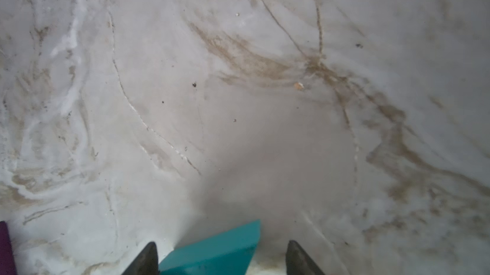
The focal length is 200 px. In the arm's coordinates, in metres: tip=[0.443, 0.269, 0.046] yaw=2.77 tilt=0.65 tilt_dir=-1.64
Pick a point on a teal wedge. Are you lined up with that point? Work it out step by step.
Teal wedge: at (210, 270)
Going straight down, the gripper lands at: (224, 253)
Error right in the image ≈ -0.005 m
Error up in the image ≈ -0.005 m
Image right, in the arm's axes = (cos(yaw), sin(yaw)) = (cos(2.77), sin(2.77)) = (-0.932, 0.363)
Image up, in the arm's axes = (-sin(yaw), cos(yaw)) = (-0.363, -0.932)
Move = error right × image right + error up × image up = -0.005 × (-0.932, 0.363) + (-0.005) × (-0.363, -0.932) = (0.006, 0.003) m
Target = tip + move = (0.443, 0.269) + (0.006, 0.003) = (0.449, 0.272) m
Length of the move = √(0.006² + 0.003²) = 0.007 m
Lined up (within 0.02 m)? 0.007 < 0.02, so yes
